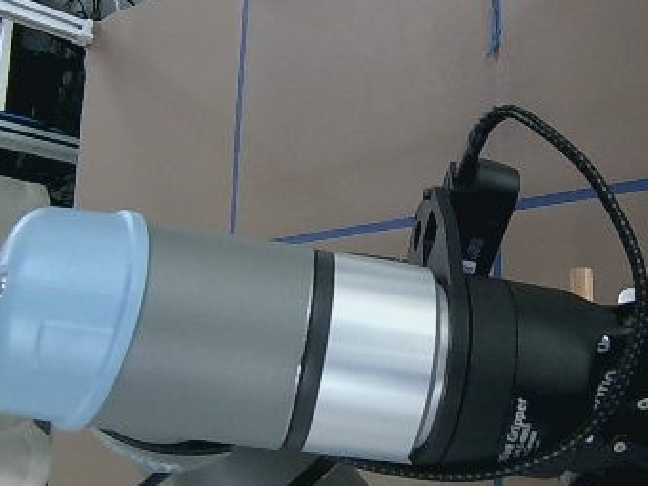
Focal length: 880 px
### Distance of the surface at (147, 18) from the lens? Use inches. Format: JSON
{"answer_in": 52.7}

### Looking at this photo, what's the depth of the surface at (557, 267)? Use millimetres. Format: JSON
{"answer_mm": 759}

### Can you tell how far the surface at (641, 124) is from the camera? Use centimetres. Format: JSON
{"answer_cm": 71.6}

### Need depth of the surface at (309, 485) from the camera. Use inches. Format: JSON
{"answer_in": 15.2}

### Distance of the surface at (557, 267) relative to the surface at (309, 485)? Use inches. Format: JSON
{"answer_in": 17.2}

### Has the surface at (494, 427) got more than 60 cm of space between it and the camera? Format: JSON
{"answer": false}

